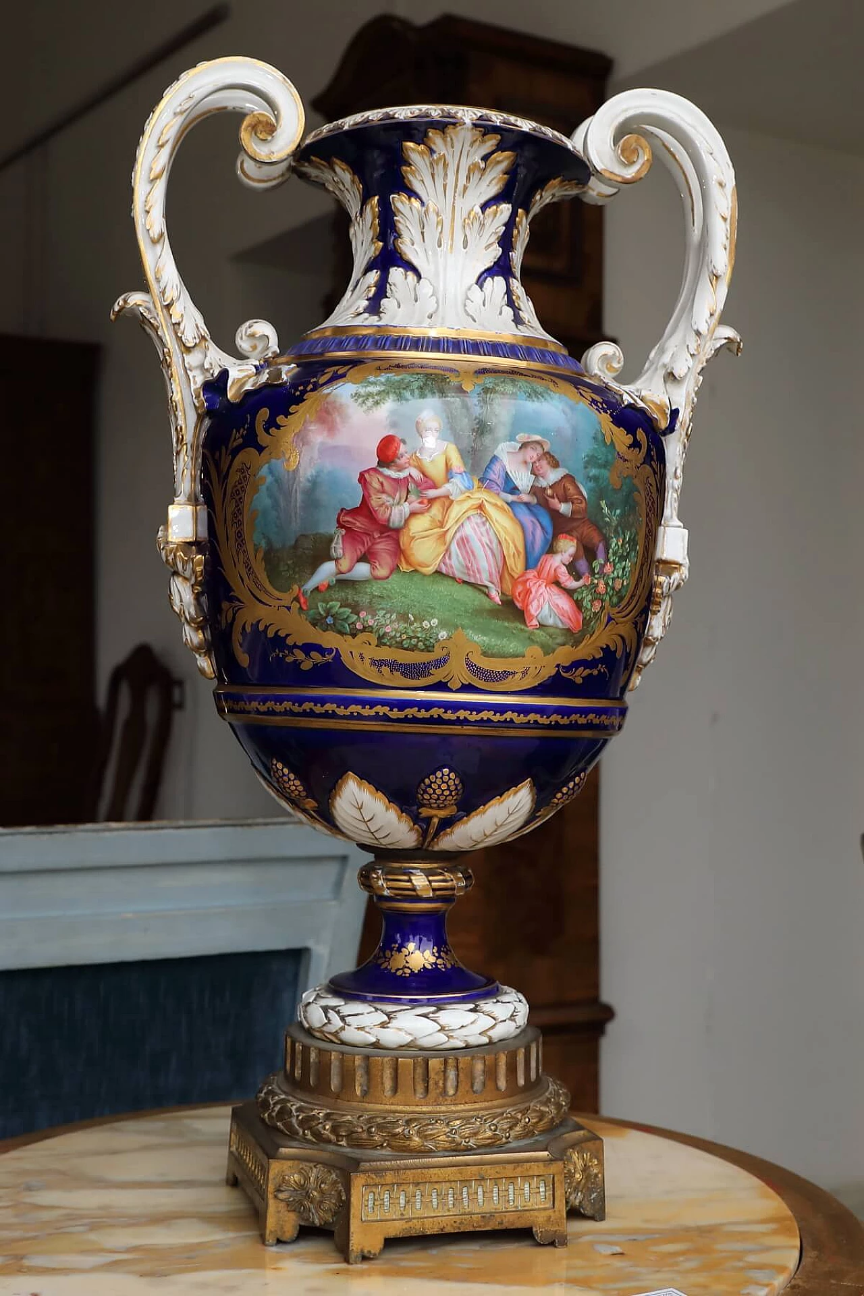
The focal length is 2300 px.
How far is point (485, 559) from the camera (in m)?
2.271
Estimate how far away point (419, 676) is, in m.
2.287
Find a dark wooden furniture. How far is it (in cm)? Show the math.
Location: (562, 288)
Edges: (477, 23), (578, 1104)
Size in the image = √((578 − 477)² + (1104 − 23)²) = 1086 px
Physical size ≈ 210.0 cm
Depth = focal length × physical size ÷ size in the image = 2300 × 210.0 ÷ 1086 = 444.8 cm
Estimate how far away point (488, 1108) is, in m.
2.372
